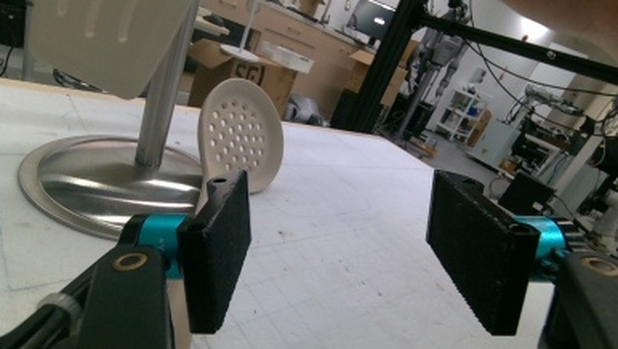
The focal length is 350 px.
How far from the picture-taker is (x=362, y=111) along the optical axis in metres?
1.53

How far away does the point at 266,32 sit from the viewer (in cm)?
281.3

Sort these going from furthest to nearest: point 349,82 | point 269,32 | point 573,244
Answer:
point 349,82 → point 269,32 → point 573,244

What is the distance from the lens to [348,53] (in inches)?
130.64

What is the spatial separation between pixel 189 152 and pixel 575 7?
0.31 metres

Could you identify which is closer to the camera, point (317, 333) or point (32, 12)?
point (32, 12)

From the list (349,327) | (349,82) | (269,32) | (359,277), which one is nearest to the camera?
(349,327)

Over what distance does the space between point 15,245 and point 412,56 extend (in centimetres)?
364.7

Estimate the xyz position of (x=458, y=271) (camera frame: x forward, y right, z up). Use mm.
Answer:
(92, 40, -26)

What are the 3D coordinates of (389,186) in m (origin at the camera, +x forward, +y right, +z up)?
(0.493, 0.115, -0.017)

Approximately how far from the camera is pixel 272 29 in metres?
2.83

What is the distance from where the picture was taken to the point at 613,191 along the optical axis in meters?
3.00

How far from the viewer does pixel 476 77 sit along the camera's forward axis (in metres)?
4.75

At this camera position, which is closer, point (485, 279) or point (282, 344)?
point (485, 279)

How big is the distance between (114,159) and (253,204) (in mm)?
114

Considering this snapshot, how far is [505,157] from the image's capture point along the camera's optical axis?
442.1 centimetres

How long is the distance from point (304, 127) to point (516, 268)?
534 mm

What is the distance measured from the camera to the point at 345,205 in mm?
377

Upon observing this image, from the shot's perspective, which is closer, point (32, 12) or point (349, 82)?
point (32, 12)

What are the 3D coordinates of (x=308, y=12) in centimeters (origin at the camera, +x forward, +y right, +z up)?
(321.0, -0.7, 149.4)

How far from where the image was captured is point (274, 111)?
0.35 m

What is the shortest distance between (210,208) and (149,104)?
0.19 meters

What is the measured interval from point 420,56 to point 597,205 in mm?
2104
